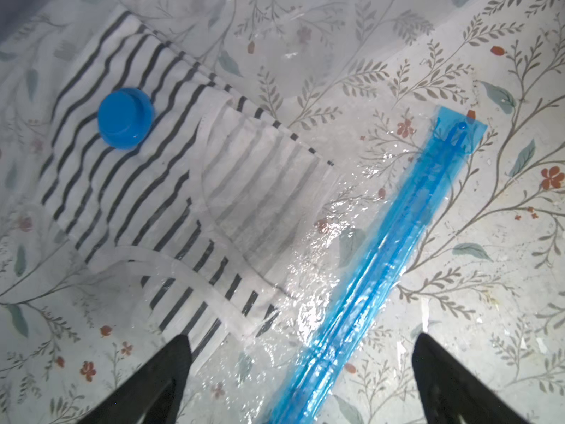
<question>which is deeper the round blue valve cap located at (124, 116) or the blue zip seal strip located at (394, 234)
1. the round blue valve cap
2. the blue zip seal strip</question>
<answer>1</answer>
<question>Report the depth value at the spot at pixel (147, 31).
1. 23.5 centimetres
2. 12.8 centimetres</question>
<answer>1</answer>
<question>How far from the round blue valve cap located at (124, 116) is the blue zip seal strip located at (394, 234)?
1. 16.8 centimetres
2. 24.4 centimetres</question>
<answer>2</answer>
